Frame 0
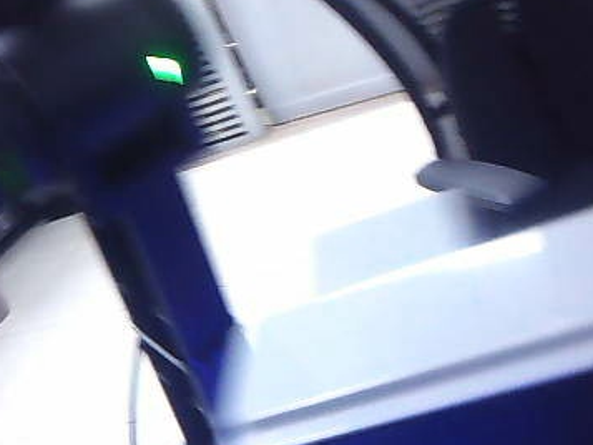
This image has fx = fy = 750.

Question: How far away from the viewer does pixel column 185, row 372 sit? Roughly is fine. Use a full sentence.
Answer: Seen from the camera, pixel column 185, row 372 lies at a depth of 0.32 m.

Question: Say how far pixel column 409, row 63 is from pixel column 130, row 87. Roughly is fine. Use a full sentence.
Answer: The real-world distance between pixel column 409, row 63 and pixel column 130, row 87 is approximately 1.16 m.

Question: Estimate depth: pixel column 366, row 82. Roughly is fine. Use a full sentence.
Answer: The z-distance from the camera to pixel column 366, row 82 is 3.30 m.

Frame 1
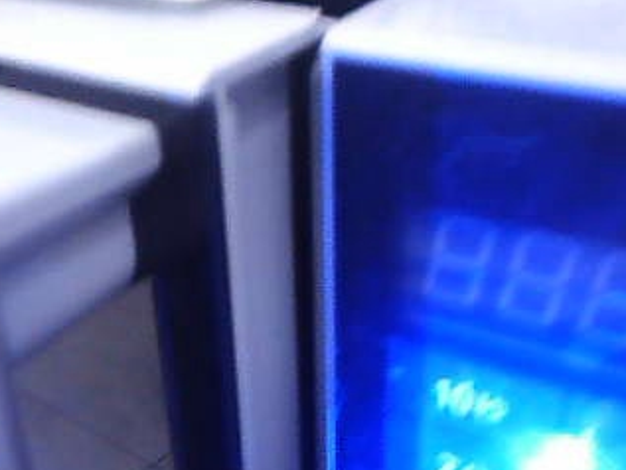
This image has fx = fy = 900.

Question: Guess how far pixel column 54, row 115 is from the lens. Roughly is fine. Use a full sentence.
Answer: The camera sees pixel column 54, row 115 at a depth of 0.11 m.

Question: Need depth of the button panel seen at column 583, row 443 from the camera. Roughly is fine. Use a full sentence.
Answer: Along the camera's viewing axis, the button panel seen at column 583, row 443 is 0.13 m out.

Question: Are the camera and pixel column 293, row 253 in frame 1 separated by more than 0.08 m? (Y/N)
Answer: Y.

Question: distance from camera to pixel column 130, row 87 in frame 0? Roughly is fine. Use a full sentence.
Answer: The photo places pixel column 130, row 87 in frame 0 at a depth of 0.26 m.

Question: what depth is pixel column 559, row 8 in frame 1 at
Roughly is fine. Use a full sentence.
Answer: Pixel column 559, row 8 in frame 1 lies at roughly 0.13 m from the camera.

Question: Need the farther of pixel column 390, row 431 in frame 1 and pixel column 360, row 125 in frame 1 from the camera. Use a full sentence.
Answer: Measured from the camera, the farther of pixel column 390, row 431 in frame 1 and pixel column 360, row 125 in frame 1 is pixel column 390, row 431 in frame 1.

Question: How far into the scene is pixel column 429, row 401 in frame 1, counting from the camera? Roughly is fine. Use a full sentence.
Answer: The photo places pixel column 429, row 401 in frame 1 at a depth of 0.14 m.

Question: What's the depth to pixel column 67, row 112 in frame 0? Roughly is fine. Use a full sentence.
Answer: The distance between the lens and pixel column 67, row 112 in frame 0 is 0.25 m.

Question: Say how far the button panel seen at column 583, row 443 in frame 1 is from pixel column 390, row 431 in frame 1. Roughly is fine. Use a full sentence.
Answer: Measured point to point, the button panel seen at column 583, row 443 in frame 1 and pixel column 390, row 431 in frame 1 are 0.03 m apart.

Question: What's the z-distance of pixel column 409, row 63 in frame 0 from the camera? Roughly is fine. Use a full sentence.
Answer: Seen from the camera, pixel column 409, row 63 in frame 0 lies at a depth of 1.36 m.

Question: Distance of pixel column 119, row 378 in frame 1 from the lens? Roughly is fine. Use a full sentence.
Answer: Pixel column 119, row 378 in frame 1 is at a depth of 0.13 m.

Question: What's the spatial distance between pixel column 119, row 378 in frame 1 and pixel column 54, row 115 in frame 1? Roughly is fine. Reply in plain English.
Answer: Straight-line distance, pixel column 119, row 378 in frame 1 to pixel column 54, row 115 in frame 1: 0.04 m.

